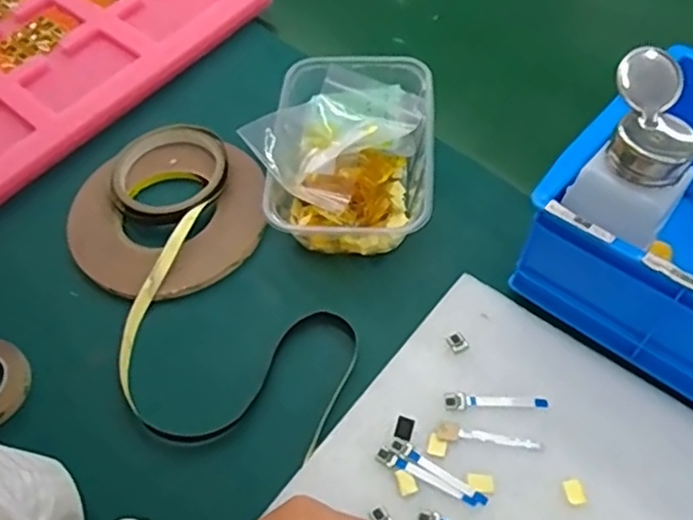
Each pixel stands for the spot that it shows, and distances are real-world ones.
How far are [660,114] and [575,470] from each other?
0.200 m

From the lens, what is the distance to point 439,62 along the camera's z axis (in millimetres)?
596

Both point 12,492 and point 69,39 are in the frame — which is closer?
point 12,492

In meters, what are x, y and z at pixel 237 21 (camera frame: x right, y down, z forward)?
(-0.103, -0.225, 0.614)

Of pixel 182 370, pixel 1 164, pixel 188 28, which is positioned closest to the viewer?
pixel 182 370

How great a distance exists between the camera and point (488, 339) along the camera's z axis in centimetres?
42.3

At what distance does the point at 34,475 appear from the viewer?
338 millimetres

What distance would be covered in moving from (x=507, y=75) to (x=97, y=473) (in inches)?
18.05

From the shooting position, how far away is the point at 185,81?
1.953 feet

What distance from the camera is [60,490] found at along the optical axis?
34.4 cm

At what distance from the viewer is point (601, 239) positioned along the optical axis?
14.44 inches

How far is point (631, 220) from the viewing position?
36.2 cm

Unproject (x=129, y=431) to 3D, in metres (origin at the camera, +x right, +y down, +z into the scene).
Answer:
(-0.136, 0.107, 0.402)

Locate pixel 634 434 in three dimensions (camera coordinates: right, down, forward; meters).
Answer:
(0.167, 0.101, 0.390)

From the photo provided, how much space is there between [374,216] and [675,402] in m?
0.220

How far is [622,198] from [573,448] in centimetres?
14.4

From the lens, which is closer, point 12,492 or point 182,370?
point 12,492

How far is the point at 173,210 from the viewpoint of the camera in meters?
0.489

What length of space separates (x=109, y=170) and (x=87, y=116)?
0.216ft

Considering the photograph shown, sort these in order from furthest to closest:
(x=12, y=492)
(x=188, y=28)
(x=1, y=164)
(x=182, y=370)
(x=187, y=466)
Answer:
(x=188, y=28)
(x=1, y=164)
(x=182, y=370)
(x=187, y=466)
(x=12, y=492)

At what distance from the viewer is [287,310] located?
0.461 meters

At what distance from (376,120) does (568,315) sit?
7.68 inches

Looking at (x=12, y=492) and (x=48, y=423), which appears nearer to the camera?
(x=12, y=492)
